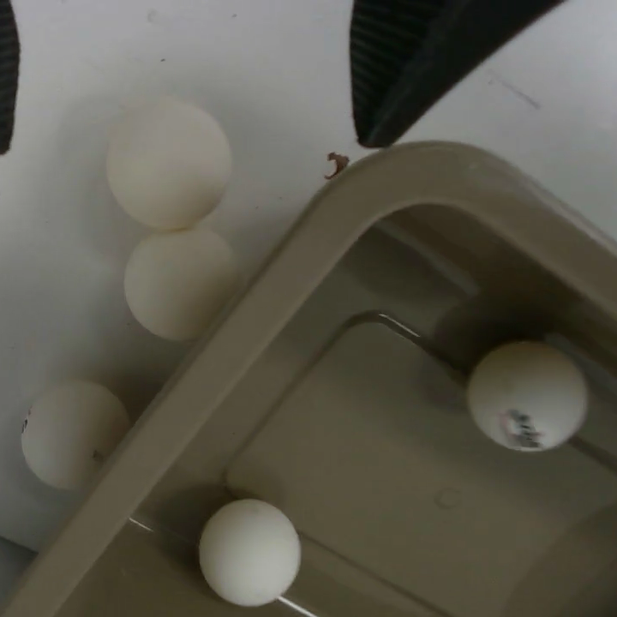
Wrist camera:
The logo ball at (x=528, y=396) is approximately 1.6 inches in width.
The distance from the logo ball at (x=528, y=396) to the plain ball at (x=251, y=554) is 4.7 inches.
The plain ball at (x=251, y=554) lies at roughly 12.0 inches from the camera.
